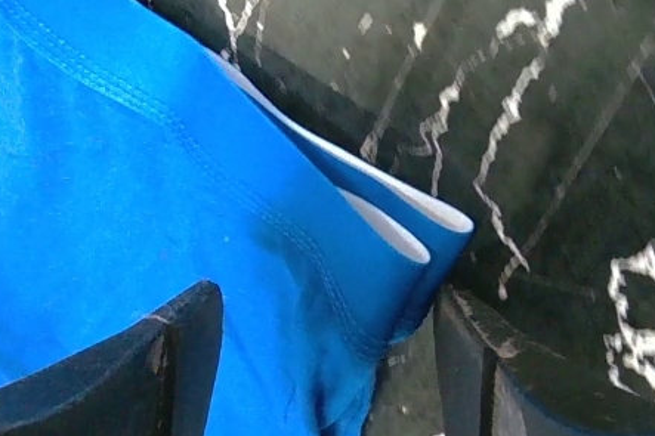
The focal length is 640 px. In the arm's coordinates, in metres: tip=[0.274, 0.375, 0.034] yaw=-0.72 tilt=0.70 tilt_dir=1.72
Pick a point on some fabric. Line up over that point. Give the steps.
Fabric: at (141, 184)
Going straight down, the gripper lands at: (341, 280)
Error right in the picture ~ -0.069 m
Error up in the picture ~ 0.010 m
Picture right, in the arm's axes = (cos(yaw), sin(yaw)) = (cos(-0.72), sin(-0.72)) = (0.752, -0.659)
Picture up, in the arm's axes = (-sin(yaw), cos(yaw)) = (0.659, 0.752)
Move = error right * picture right + error up * picture up = -0.069 * (0.752, -0.659) + 0.010 * (0.659, 0.752) = (-0.045, 0.053) m
Goal = tip + move = (0.274, 0.375) + (-0.045, 0.053) = (0.229, 0.428) m
Distance to move = sqrt((-0.045)**2 + 0.053**2) = 0.070 m
Lined up before moving (within 0.02 m)? 0.070 >= 0.02, so no
